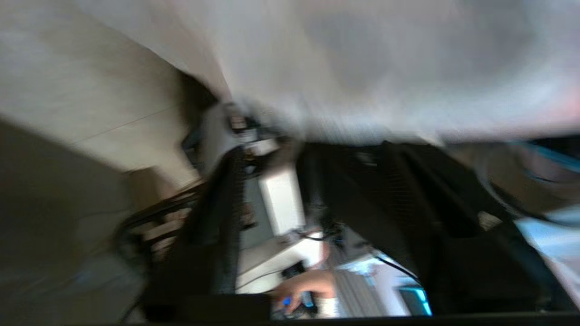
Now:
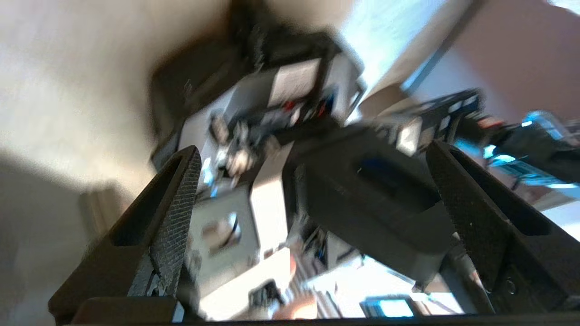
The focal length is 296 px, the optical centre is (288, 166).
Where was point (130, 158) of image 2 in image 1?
[161, 143]
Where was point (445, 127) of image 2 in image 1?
hidden
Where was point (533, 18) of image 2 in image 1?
out of view
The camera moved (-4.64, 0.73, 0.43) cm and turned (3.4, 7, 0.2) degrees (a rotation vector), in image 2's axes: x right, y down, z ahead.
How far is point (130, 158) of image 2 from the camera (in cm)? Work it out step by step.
Same point in image 1: (161, 143)
Lens distortion: small
Without the rotation = (161, 143) rotated by (-3.4, -7, -0.2) degrees = (116, 160)
Parallax in x = 116 - 130 = -14 px
Pixels from centre = 116 - 288 = -172 px
Depth = (focal length * move right - pixels from centre * move ahead) / parallax = (296 * (-4.64) - (-172) * 0.43) / (-14) = (-1373.44 - (-73.96)) / (-14) = -1299.48 / (-14) = 92.8 cm
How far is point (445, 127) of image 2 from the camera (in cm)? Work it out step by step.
Same point in image 1: hidden, so can't triangulate
Depth by eye ≈ 65.0 cm
